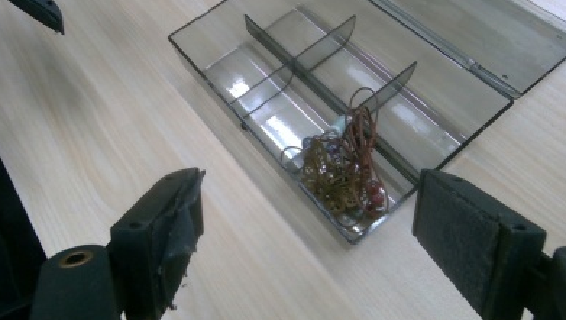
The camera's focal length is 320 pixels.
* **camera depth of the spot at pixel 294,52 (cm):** 25.4
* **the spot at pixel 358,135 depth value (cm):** 18.6
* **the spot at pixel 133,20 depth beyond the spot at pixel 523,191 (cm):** 9.1
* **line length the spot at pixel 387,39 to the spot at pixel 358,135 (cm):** 11.0
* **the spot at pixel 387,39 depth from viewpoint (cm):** 25.1
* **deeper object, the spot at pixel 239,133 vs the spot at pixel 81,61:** spot at pixel 81,61
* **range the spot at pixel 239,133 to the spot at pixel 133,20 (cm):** 16.4
